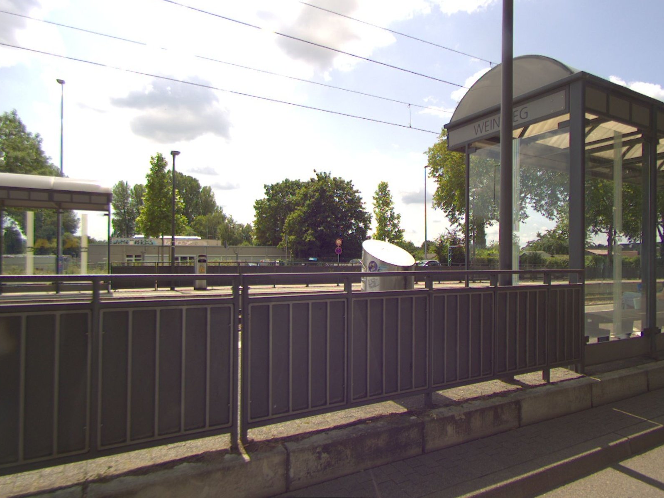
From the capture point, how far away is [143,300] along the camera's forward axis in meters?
10.7

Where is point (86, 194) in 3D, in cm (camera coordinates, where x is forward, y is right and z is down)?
(1132, -680, -147)

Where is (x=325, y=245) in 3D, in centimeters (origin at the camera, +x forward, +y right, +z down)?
(6340, -100, -49)

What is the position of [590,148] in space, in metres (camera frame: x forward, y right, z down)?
(6.53, 4.11, -1.53)

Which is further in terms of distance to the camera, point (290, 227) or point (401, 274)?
point (290, 227)

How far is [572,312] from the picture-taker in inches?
151

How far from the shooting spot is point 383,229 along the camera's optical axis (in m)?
37.3

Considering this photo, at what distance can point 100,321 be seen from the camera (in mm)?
9208

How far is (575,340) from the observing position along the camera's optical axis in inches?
154

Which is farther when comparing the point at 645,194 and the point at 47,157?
the point at 47,157

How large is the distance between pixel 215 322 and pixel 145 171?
23.9 meters

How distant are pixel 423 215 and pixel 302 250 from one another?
2782 centimetres

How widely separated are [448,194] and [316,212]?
2418 centimetres

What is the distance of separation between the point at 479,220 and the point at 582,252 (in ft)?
121

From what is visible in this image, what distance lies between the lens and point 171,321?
8.79 metres

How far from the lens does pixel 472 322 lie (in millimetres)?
3235

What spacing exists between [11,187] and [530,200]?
38.1 metres

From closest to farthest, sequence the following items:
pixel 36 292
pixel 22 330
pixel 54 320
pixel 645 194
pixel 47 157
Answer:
pixel 645 194 < pixel 22 330 < pixel 54 320 < pixel 36 292 < pixel 47 157

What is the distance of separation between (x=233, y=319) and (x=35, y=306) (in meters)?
4.67

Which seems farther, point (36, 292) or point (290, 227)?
point (290, 227)

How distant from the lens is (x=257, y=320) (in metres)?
9.48

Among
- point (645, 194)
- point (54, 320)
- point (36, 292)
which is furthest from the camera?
point (36, 292)

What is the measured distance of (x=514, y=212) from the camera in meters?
4.64
